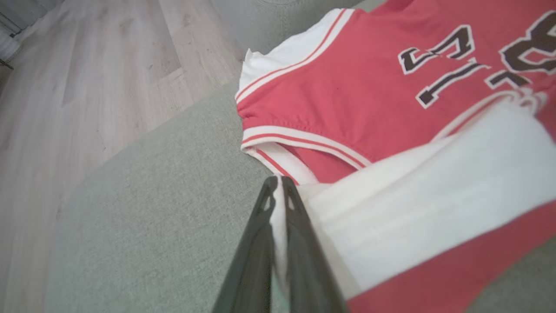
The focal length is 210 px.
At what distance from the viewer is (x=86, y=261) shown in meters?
0.200

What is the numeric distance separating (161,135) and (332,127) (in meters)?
0.202

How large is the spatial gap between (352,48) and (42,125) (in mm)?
1624

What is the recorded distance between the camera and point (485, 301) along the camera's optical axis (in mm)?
103

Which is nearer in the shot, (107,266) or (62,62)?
(107,266)

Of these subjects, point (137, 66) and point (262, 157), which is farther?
point (137, 66)

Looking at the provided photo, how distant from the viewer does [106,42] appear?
1.291 metres

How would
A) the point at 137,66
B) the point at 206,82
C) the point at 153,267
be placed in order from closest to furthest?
the point at 153,267, the point at 206,82, the point at 137,66

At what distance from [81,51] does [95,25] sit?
30.0 cm

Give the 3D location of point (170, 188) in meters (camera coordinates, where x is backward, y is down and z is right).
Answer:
(-0.200, 0.022, -0.101)

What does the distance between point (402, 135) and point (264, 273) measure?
0.134 m

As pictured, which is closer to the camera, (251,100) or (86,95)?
(251,100)

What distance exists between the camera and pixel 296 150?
0.547 feet

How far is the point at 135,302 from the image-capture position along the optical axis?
0.162m

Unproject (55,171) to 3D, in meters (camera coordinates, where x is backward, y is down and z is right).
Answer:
(-0.883, 0.024, -0.968)

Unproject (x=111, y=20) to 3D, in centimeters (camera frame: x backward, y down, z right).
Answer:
(-142.8, -102.2, -117.2)

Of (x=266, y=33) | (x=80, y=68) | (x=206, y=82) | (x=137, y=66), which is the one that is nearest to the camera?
(x=266, y=33)

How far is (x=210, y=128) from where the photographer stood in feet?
0.733

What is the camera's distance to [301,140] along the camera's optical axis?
16.3 cm

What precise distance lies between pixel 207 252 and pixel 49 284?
205 mm

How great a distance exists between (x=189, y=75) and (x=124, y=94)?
35.1 centimetres

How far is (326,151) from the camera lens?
0.507 feet

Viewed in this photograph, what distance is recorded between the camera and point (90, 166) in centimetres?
82.2
